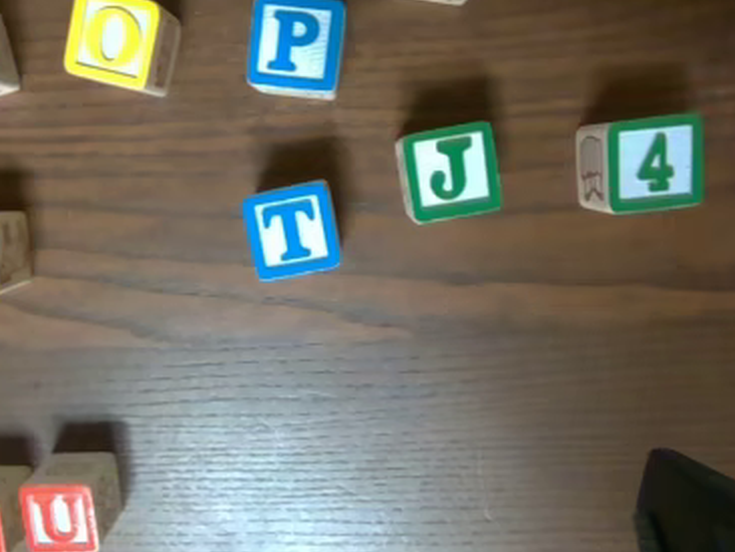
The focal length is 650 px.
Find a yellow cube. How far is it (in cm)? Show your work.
Pixel: (123, 33)
Edge pixels: (72, 27), (175, 53)
Span in pixels = sqrt((175 - 72)^2 + (53 - 27)^2) = 106 px
Real span: about 3.7 cm
Distance = focal length * real span / span in pixels = 650 * 3.7 / 106 = 22.7 cm
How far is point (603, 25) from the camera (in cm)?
23.3
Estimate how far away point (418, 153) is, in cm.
21.9
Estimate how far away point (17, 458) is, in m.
0.29
